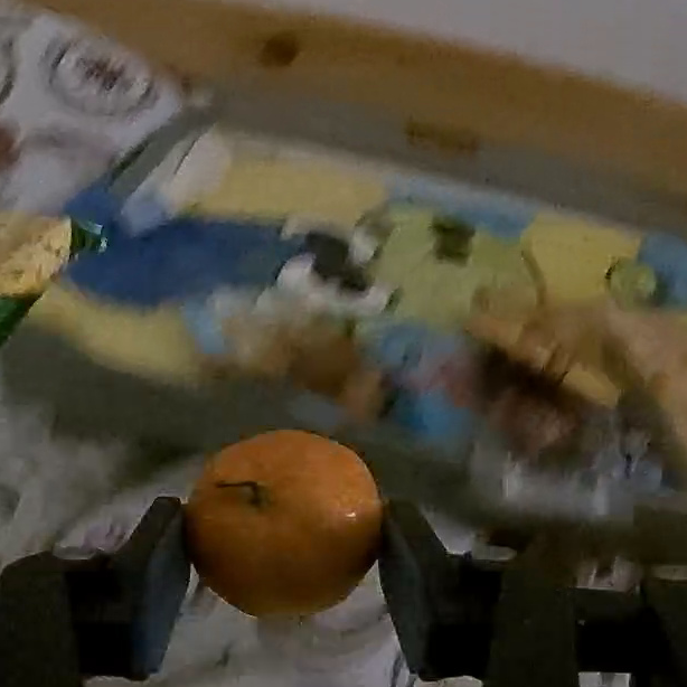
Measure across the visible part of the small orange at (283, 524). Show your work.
Real span ≈ 3.2 cm
Endpoints: (283, 431), (283, 615)
Span in the image = 615 − 431 = 184 px
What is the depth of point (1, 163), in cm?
37.2
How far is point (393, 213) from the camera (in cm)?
47.3
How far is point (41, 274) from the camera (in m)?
0.20
